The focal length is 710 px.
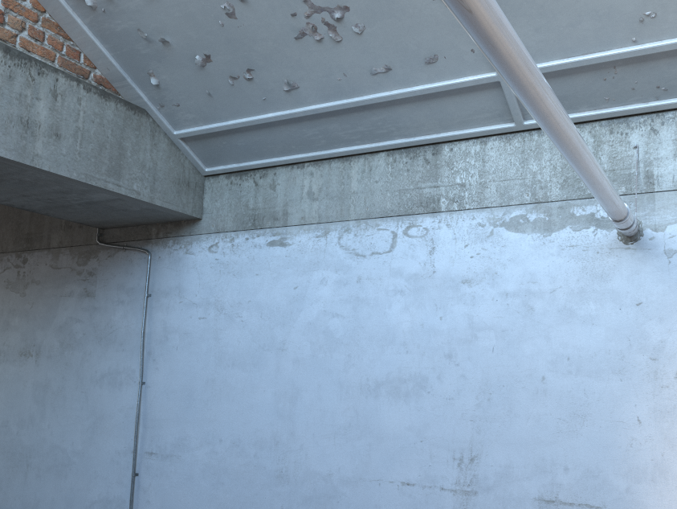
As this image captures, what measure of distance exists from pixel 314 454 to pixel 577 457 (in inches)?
68.2

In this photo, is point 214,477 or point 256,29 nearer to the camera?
point 256,29

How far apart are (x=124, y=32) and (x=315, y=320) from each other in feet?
7.45

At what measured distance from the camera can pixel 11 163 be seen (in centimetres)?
425

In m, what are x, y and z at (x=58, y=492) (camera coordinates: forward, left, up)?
(5.93, 2.33, -1.98)

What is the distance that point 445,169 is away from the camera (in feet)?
15.3

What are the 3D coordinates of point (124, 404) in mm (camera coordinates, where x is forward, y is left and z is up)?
(5720, 1713, -1198)

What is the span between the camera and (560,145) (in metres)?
2.53

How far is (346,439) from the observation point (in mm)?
4710

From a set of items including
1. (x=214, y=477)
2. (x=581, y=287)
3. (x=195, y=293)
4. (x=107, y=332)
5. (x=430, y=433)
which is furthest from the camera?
(x=107, y=332)

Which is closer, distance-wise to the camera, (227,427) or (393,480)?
(393,480)

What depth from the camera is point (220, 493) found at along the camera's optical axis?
16.8 feet

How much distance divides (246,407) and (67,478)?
6.25 ft

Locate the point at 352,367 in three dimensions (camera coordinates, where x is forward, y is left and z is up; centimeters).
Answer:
(477, -10, -76)

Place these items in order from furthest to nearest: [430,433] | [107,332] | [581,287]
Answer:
[107,332], [430,433], [581,287]

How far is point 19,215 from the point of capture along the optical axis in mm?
6750

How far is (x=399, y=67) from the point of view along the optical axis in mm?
4294

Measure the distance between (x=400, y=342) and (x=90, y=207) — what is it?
2545 millimetres

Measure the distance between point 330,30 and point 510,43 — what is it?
2.54 metres

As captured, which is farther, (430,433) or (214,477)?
(214,477)

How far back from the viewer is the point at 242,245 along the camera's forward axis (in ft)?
17.7

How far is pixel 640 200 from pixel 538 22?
1166 millimetres

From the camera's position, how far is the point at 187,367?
5.47 m
